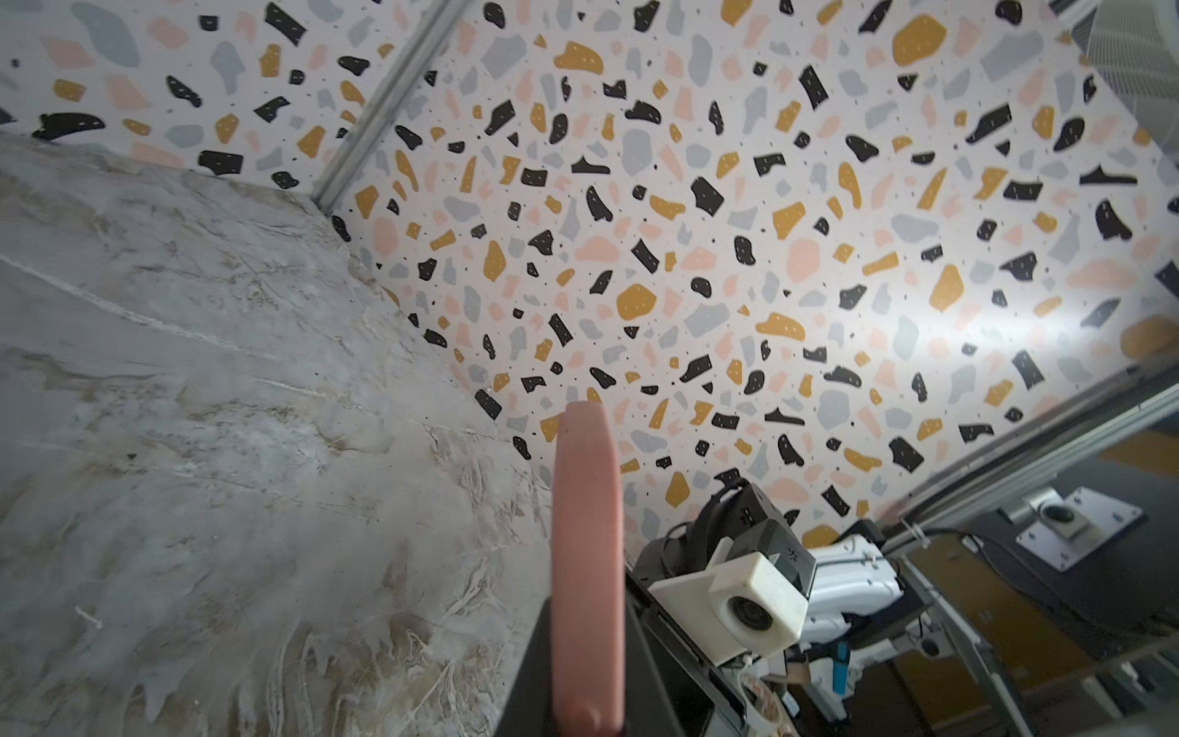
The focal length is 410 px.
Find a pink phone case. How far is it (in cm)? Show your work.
Location: (595, 574)
Endpoints: (552, 569), (623, 569)
Apparent size = 623 - 552 = 71 px
Physical size ≈ 1.1 cm
Distance from the camera = focal length × physical size / apparent size = 410 × 1.1 / 71 = 6.4 cm
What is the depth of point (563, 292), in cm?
71.4
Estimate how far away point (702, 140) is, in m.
0.630
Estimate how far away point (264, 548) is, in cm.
33.5
